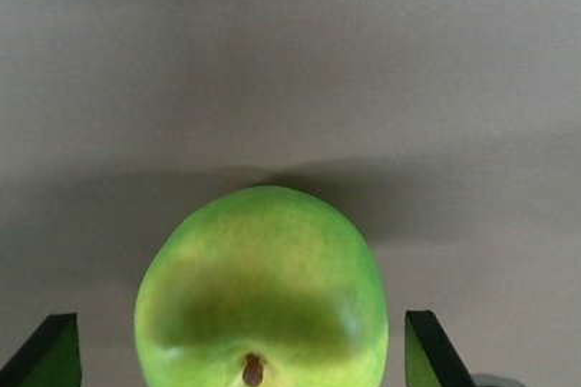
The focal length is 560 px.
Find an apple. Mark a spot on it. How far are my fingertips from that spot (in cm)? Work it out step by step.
Where the fingertips would meet: at (242, 323), depth ≈ 16.4 cm
Apple: at (261, 304), depth ≈ 15.5 cm
Ahead = object depth − fingertip depth = 15.5 − 16.4 = -0.9 cm
Right of the fingertips ≈ 0.6 cm
Down from the fingertips ≈ -0.8 cm
Distance = √(ahead² + right² + down²) = √((-0.9)² + 0.6² + (-0.8)²) = 1.3 cm
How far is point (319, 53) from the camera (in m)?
0.189
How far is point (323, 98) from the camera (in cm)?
19.5
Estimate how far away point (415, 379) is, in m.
0.137
